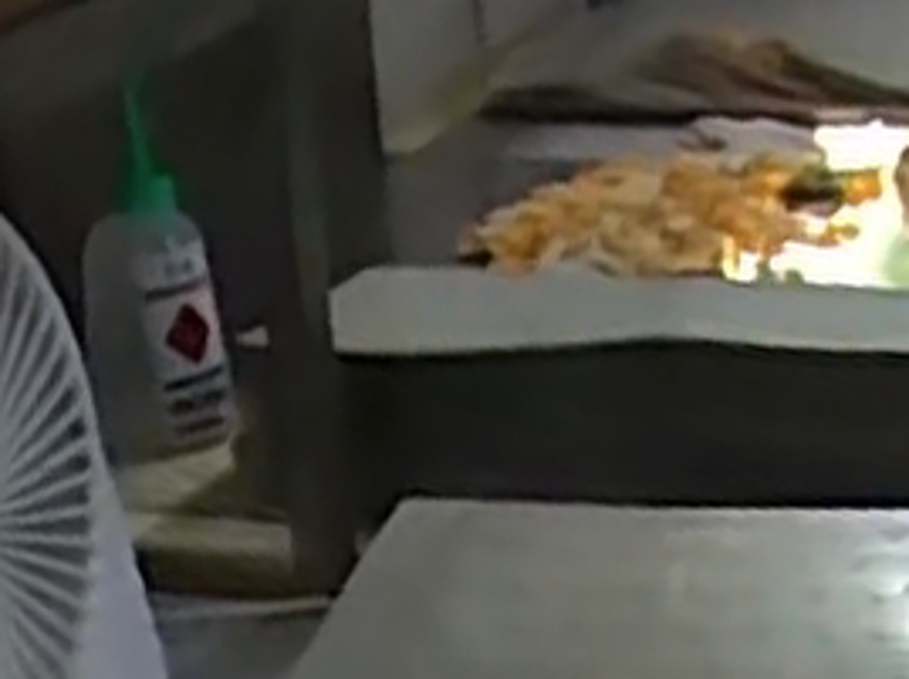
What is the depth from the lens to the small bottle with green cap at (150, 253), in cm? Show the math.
Edge pixels: (128, 86), (202, 453)
Physical size across the line of sight ≈ 15.6 cm
Size in pixels = √((202 − 128)² + (453 − 86)²) = 374 px
Focal length ≈ 2180 px
Distance = focal length × physical size ÷ size in pixels = 2180 × 15.6 ÷ 374 = 90.9 cm
